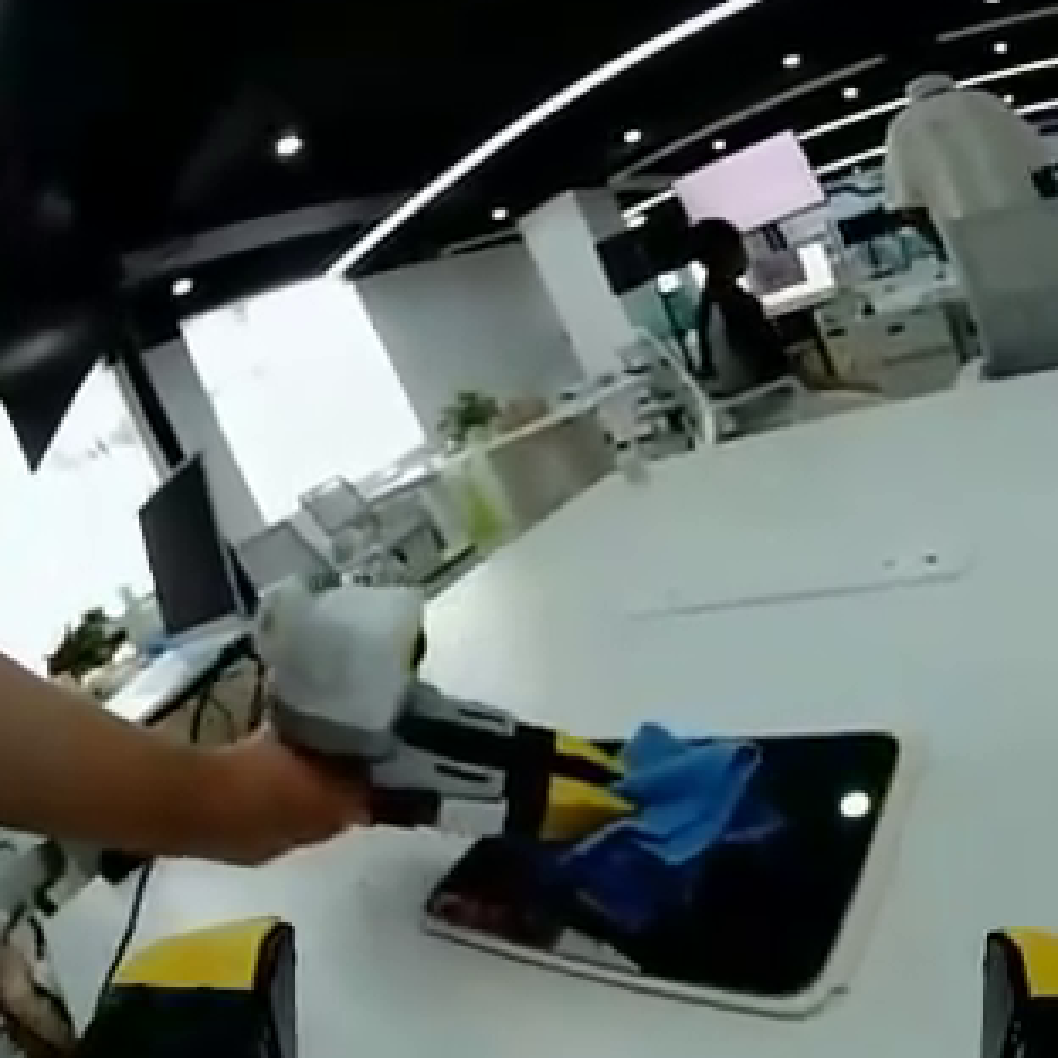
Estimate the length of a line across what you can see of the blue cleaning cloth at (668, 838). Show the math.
True size ≈ 10.0 cm
Edge pixels: (614, 921), (732, 742)
Size in pixels = sqrt((732 - 614)^2 + (921 - 742)^2) = 214 px
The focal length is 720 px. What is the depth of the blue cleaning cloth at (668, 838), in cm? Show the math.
Depth = focal length * true size / size in pixels = 720 * 10.0 / 214 = 33.6 cm
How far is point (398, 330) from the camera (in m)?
5.27
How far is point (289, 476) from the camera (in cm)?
468.2
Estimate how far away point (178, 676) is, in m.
0.87
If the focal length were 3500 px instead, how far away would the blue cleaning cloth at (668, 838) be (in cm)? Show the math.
Depth = focal length * true size / size in pixels = 3500 * 10.0 / 214 = 163.6 cm
